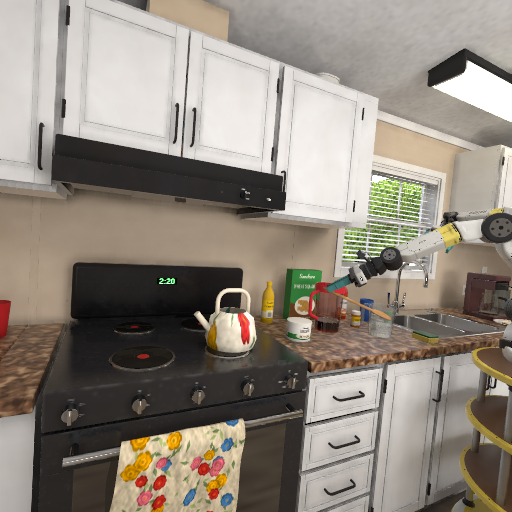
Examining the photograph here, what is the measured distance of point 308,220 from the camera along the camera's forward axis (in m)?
1.43

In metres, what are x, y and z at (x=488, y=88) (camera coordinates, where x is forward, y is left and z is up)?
(1.546, -1.157, 0.833)

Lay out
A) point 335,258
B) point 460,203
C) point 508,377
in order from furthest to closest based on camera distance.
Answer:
point 460,203 → point 335,258 → point 508,377

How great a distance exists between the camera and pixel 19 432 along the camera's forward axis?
29.65 inches

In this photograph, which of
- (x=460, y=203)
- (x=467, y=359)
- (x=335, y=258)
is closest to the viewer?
(x=467, y=359)

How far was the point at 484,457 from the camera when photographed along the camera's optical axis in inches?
52.81

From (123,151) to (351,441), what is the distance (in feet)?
4.39

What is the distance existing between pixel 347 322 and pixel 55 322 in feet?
4.57

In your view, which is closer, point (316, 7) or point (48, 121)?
point (48, 121)

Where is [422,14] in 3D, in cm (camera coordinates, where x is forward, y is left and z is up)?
(123.8, -66.4, 96.3)

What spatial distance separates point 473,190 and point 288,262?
1493mm

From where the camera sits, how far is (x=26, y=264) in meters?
1.23

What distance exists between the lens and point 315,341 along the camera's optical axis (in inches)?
51.87

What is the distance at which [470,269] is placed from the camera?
8.238ft

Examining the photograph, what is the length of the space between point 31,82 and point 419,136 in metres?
2.18

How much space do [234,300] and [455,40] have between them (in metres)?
1.54

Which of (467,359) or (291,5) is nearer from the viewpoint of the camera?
(291,5)

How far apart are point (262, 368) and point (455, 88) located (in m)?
1.66

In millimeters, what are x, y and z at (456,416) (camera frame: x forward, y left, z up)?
(1516, -978, -783)

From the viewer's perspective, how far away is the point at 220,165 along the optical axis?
43.39 inches

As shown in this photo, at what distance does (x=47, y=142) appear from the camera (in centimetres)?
95.9

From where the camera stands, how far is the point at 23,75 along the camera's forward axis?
0.92 metres

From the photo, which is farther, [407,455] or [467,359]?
[467,359]
